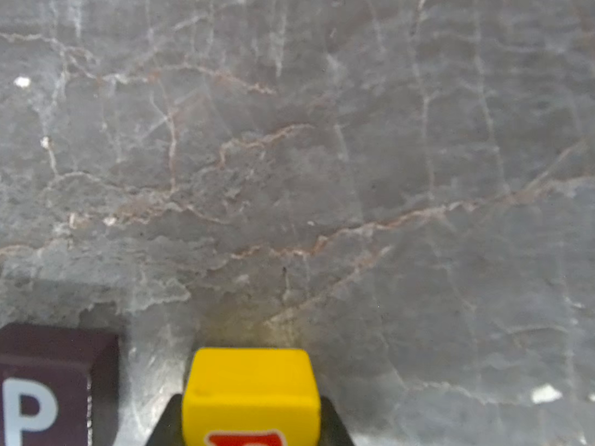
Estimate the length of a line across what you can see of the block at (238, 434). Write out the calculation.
Real span ≈ 2.9 cm
Edges: (183, 434), (319, 435)
Span in pixels = √((319 − 183)² + (435 − 434)²) = 136 px
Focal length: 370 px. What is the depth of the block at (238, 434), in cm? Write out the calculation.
Depth = focal length × real span ÷ span in pixels = 370 × 2.9 ÷ 136 = 7.9 cm
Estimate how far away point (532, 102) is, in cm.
8.1
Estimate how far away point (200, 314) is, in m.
0.094
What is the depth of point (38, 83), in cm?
8.7
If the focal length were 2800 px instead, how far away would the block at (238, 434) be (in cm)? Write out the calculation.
Depth = focal length × real span ÷ span in pixels = 2800 × 2.9 ÷ 136 = 59.7 cm
